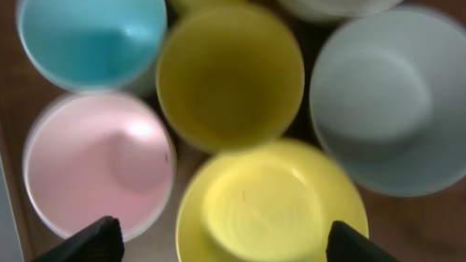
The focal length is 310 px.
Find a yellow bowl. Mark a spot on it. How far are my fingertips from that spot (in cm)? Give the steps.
Where the fingertips would meet: at (219, 244), depth: about 9.5 cm
Yellow bowl: at (245, 221), depth: about 23.0 cm
Ahead = object depth - fingertip depth = 23.0 - 9.5 = 13.5 cm
Right of the fingertips: about 1.9 cm
Down from the fingertips: about 3.3 cm
Total distance = sqrt(ahead^2 + right^2 + down^2) = sqrt(13.5^2 + 1.9^2 + 3.3^2) = 14.0 cm
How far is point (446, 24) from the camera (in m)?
0.192
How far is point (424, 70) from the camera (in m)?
0.224
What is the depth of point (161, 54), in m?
0.156
